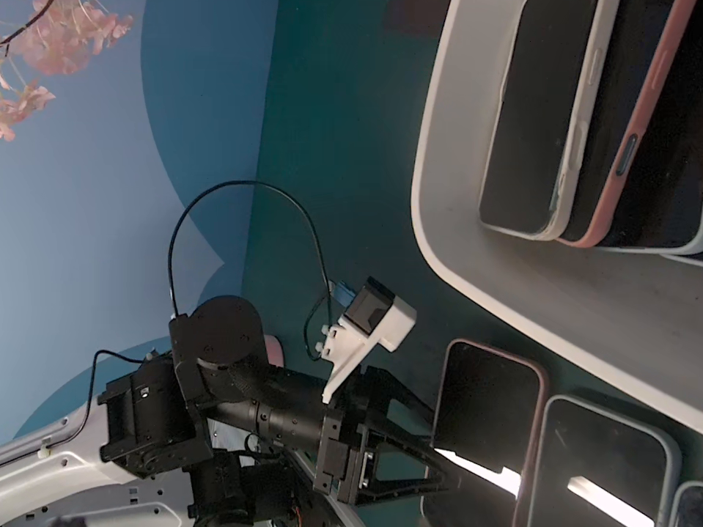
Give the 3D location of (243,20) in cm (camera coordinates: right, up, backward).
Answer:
(-17.7, 36.2, -77.9)

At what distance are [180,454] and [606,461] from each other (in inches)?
11.35

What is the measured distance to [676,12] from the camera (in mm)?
279

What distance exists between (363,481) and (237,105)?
0.620m

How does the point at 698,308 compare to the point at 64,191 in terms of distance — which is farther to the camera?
the point at 64,191

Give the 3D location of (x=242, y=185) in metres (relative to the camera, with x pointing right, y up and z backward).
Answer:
(-0.187, 0.124, -0.812)

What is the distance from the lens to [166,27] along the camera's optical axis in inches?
28.51

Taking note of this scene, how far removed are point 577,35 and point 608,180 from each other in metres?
0.083

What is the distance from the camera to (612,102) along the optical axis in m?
0.307

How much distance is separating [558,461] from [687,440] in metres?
0.075

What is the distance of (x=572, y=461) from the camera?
35.5 centimetres

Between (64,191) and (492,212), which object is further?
(64,191)

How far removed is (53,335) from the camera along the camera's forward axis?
71.7 cm

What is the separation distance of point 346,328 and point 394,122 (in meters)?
0.246

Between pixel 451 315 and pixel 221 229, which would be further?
pixel 221 229

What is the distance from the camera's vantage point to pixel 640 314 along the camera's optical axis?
319 mm

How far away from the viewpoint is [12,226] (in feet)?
2.157

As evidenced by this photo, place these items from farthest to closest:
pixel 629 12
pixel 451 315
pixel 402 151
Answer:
1. pixel 402 151
2. pixel 451 315
3. pixel 629 12

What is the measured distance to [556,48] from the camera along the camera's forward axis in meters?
0.335

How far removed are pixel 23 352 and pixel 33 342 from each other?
0.070 feet

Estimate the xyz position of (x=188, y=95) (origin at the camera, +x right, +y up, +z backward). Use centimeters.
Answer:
(-26.3, 25.2, -76.0)

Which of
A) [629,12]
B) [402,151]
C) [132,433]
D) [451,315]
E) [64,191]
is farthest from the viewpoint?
[64,191]

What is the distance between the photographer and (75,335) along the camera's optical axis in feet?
2.410
